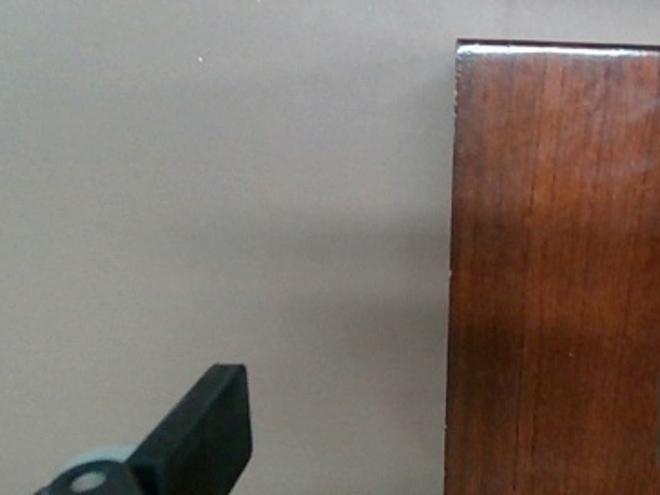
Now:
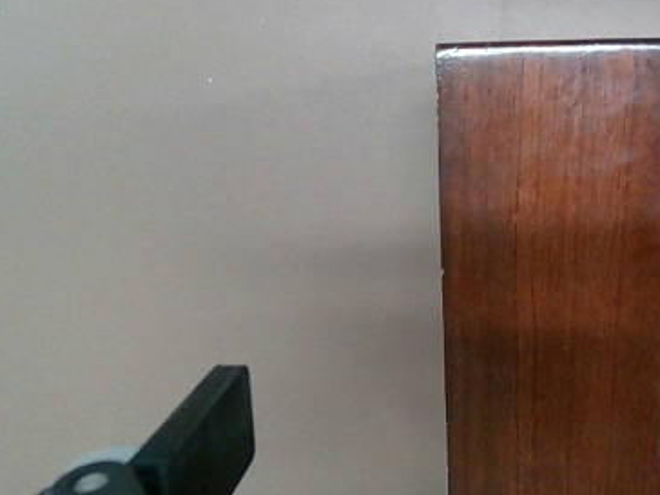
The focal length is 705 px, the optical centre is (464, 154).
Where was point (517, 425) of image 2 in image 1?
[517, 431]
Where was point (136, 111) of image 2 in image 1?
[122, 87]
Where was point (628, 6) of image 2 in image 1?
[634, 9]
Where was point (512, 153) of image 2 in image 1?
[529, 155]
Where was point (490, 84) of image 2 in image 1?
[511, 83]
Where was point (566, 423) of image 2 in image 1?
[567, 430]
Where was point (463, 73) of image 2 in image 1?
[484, 71]
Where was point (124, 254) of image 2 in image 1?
[101, 235]
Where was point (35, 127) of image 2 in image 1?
[12, 98]
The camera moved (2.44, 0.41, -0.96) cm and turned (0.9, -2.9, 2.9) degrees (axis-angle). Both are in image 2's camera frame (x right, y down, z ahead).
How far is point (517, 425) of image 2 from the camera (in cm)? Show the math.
In image 1: (517, 431)
Lens distortion: small
Corrected for the turn = (517, 431) rotated by (-0.9, 2.9, -2.9) degrees = (568, 441)
Disparity in x = 568 − 517 = 51 px
Pixels from centre = 568 − 464 = 104 px
Depth = (focal length × move right − pixels from centre × move ahead) / disparity = (705 × 2.44 − 104 × (-0.96)) / 51 = (1720.2 − (-99.84)) / 51 = 1820.04 / 51 = 35.7 cm
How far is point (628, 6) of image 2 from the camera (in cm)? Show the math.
In image 1: (634, 9)
Lens distortion: small
Corrected for the turn = (634, 9) rotated by (-0.9, 2.9, -2.9) degrees = (664, 9)
Disparity in x = 664 − 628 = 36 px
Pixels from centre = 664 − 464 = 200 px
Depth = (focal length × move right − pixels from centre × move ahead) / disparity = (705 × 2.44 − 200 × (-0.96)) / 36 = (1720.2 − (-192)) / 36 = 1912.2 / 36 = 53.1 cm
